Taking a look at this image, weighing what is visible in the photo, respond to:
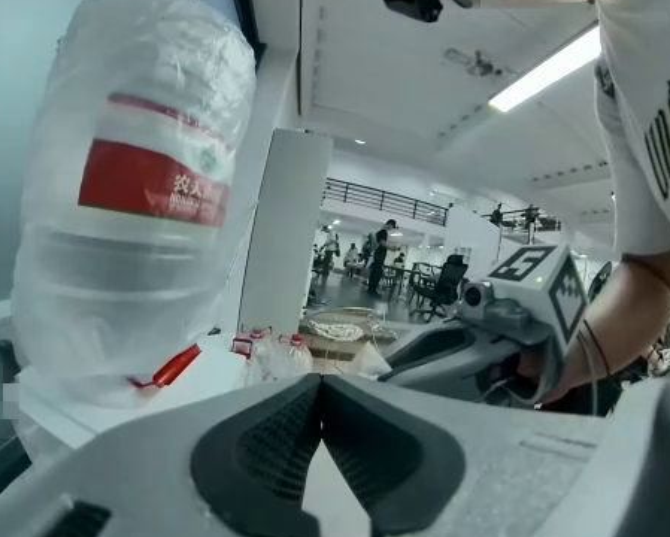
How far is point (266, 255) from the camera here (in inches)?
60.33

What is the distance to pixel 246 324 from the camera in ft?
5.12

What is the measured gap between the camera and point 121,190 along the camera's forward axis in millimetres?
126

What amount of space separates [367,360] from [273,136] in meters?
1.72

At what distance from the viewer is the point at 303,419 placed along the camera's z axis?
89 millimetres

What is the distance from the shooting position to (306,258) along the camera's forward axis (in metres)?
1.55

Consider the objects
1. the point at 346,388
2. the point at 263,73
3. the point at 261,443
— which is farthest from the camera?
the point at 263,73

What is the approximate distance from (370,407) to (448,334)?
0.481 ft

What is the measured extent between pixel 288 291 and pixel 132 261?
144.1 cm

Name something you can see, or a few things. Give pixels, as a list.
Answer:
- bagged water jug (133,188)

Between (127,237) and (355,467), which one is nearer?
(355,467)

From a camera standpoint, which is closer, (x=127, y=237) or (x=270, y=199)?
(x=127, y=237)

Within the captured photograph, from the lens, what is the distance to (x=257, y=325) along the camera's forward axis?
61.55 inches

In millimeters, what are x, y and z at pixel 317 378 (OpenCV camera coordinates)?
(-8, 53, 102)

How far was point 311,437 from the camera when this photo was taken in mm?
94

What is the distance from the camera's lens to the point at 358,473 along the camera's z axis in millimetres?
75

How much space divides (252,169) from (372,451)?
1.70m

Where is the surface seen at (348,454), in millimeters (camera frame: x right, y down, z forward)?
(7, 81, 82)
